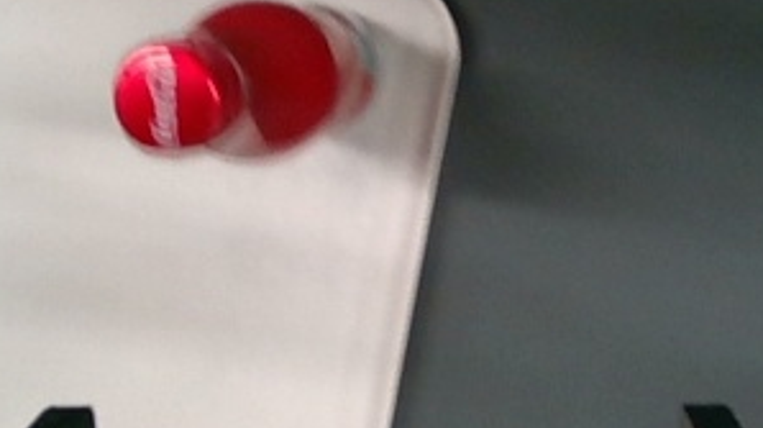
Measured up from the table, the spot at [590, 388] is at 0 cm.
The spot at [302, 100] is 12 cm above the table.
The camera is 41 cm above the table.
